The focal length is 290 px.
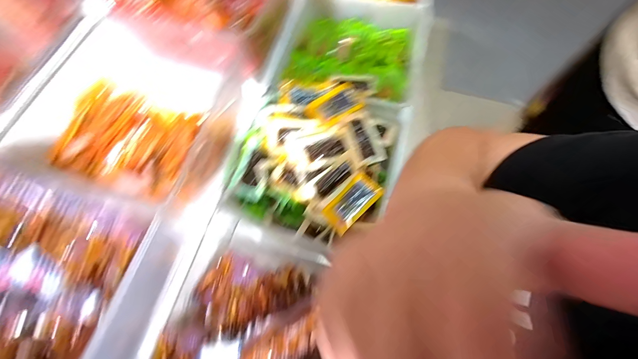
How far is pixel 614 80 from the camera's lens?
0.582 metres

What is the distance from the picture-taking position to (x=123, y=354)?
0.362 metres

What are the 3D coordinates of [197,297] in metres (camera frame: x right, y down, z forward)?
(-0.220, 0.212, 0.520)

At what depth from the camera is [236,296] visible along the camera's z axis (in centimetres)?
51.0

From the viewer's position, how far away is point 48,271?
0.391m

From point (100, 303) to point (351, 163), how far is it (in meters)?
0.430

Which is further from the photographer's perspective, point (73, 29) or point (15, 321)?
point (73, 29)

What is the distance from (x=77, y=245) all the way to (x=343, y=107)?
1.550ft

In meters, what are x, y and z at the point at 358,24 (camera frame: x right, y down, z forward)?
(0.102, -0.402, 0.747)

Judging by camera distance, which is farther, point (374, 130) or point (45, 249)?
point (374, 130)

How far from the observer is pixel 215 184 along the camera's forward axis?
579mm

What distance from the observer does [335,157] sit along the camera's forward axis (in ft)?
1.691

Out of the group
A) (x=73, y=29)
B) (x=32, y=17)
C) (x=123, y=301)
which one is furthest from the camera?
(x=73, y=29)

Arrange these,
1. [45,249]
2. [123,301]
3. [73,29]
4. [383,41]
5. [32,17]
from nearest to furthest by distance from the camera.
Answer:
[123,301], [45,249], [32,17], [73,29], [383,41]

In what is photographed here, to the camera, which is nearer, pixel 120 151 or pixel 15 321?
pixel 15 321

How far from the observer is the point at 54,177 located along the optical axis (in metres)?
0.416

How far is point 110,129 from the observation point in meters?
0.492

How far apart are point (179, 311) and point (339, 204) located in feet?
1.051

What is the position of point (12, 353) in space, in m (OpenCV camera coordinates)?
(-0.372, 0.211, 0.350)

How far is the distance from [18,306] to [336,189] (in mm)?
458

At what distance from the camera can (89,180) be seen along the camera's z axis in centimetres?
43.7

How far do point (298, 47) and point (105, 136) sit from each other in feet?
1.498

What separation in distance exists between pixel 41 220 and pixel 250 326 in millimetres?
334
